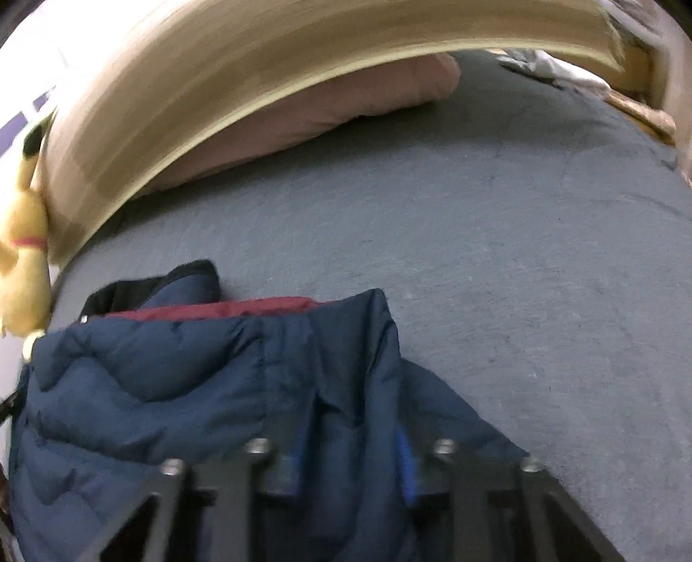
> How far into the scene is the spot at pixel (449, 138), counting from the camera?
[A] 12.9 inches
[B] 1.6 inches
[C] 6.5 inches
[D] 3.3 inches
[A] 12.9 inches
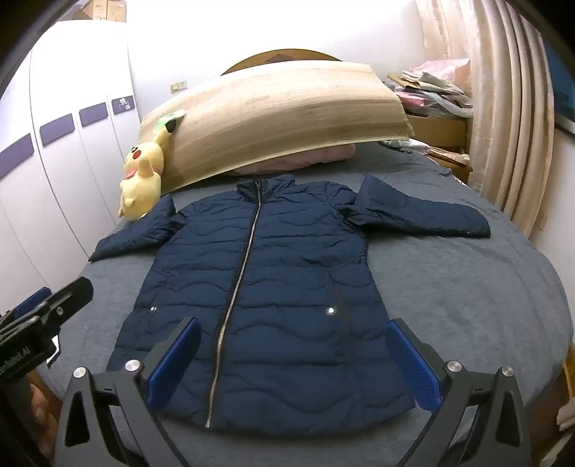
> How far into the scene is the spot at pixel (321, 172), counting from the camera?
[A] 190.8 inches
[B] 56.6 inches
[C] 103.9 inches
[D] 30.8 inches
[D] 30.8 inches
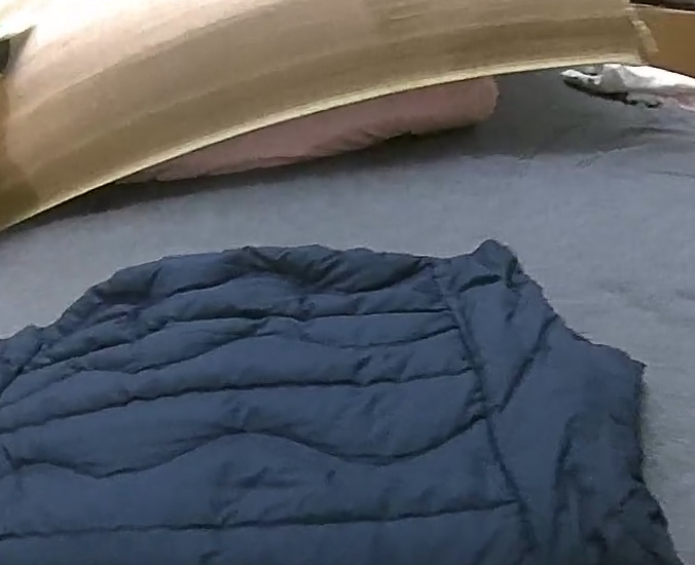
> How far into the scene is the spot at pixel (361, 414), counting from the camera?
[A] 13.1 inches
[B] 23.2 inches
[A] 13.1 inches
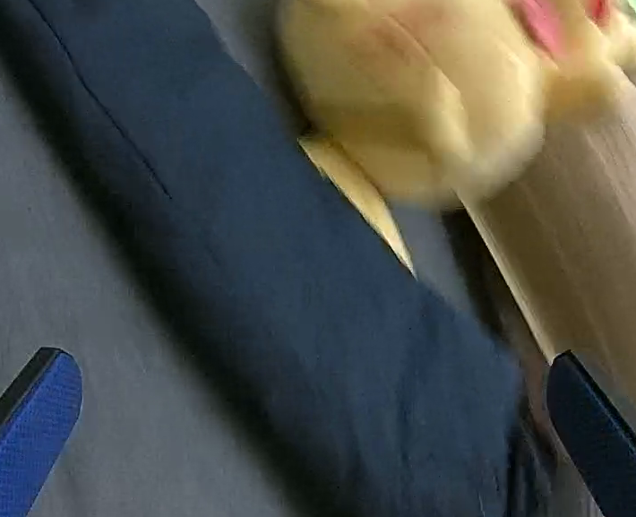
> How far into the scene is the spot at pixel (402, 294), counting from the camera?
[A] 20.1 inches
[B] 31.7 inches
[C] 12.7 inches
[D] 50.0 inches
[C] 12.7 inches
